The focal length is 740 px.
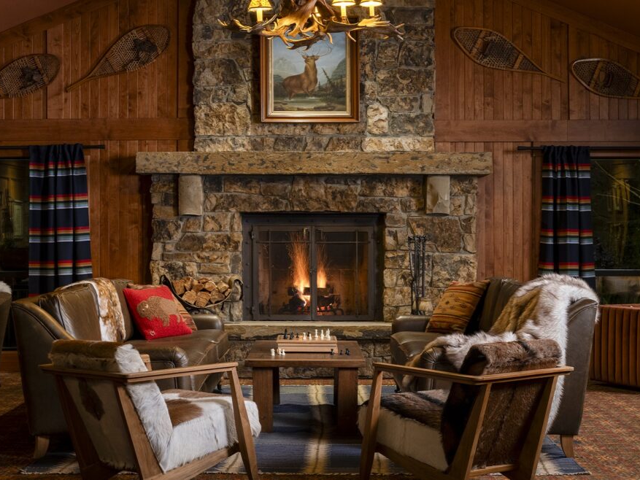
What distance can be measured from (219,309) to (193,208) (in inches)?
37.2

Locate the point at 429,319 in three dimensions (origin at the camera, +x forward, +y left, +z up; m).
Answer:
(5.80, -0.86, -0.62)

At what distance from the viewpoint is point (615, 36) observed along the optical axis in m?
6.82

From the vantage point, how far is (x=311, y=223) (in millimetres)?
6847

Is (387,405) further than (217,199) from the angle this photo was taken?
No

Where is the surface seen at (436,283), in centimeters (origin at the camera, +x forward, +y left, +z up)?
(667, -105, -39)

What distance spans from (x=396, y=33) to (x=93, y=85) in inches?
145

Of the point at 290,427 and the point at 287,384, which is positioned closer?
the point at 290,427

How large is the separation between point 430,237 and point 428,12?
203 centimetres

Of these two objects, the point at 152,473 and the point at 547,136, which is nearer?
the point at 152,473

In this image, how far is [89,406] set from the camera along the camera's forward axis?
3.13 m

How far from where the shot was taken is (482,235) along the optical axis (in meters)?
6.90

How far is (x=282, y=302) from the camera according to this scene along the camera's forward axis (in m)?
6.90

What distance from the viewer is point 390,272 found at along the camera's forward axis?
6.69 m

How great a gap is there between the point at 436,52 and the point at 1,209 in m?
4.43

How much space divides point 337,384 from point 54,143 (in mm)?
3906

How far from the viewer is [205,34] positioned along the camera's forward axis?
673 centimetres

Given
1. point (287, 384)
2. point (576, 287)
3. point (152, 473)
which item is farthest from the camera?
point (287, 384)

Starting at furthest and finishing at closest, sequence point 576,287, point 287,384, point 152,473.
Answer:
point 287,384, point 576,287, point 152,473

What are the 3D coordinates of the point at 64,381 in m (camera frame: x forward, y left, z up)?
(3.22, 1.11, -0.61)

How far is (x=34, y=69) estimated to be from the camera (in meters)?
6.92

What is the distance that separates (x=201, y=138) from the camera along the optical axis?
6724 millimetres

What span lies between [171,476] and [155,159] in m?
4.01
